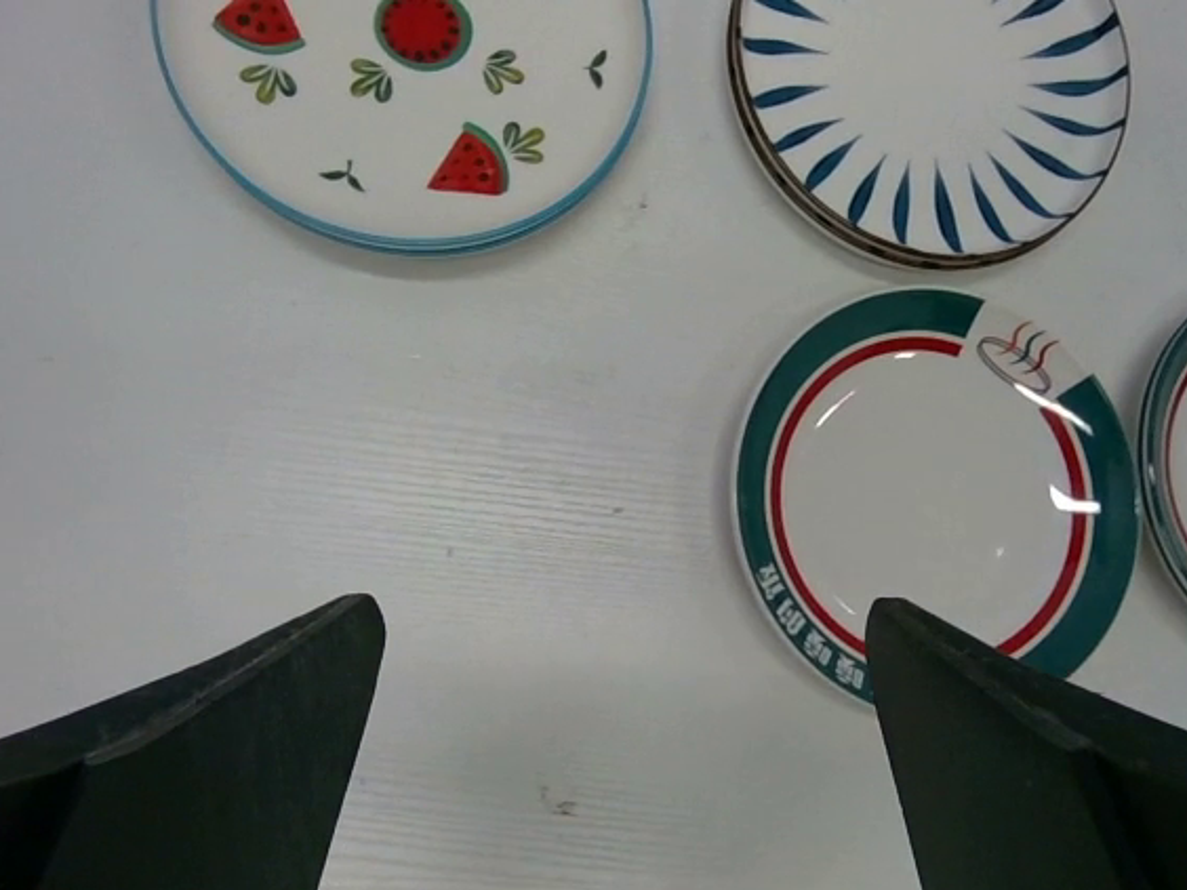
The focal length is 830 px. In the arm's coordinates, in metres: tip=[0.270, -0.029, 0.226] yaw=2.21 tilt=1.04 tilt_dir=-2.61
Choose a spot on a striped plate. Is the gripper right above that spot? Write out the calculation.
Striped plate: at (941, 131)
Spot straight below the gripper: (554, 627)
Offset right in the picture ≈ 0.179 m
Offset up in the picture ≈ 0.237 m
Picture right, in the arm's axes = (cos(yaw), sin(yaw)) = (cos(2.21), sin(2.21)) = (-0.597, 0.803)
Picture up, in the arm's axes = (-sin(yaw), cos(yaw)) = (-0.803, -0.597)
Move = offset right × picture right + offset up × picture up = 0.179 × (-0.597, 0.803) + 0.237 × (-0.803, -0.597) = (-0.297, 0.002) m
Target = tip + move = (0.270, -0.029) + (-0.297, 0.002) = (-0.027, -0.027) m
Length of the move = √((-0.297)² + 0.002²) = 0.297 m
Lined up (within 0.02 m)? 0.297 ≥ 0.02, so no
